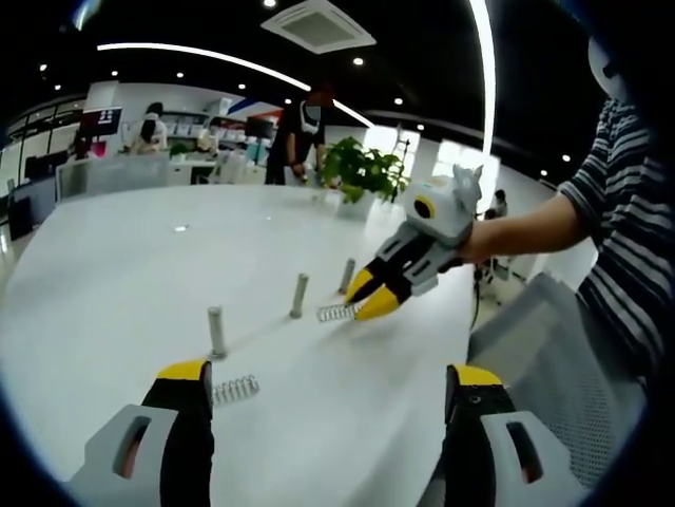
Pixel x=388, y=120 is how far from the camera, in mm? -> Maybe 4521 mm.
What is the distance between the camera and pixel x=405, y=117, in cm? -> Maybe 402.1 cm.
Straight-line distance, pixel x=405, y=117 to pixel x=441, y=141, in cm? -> Roughly 94.7 cm in a straight line.
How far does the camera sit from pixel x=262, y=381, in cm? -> It's 17.3 cm away.
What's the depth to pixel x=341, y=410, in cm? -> It's 16.5 cm away.
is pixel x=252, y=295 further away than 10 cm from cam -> yes
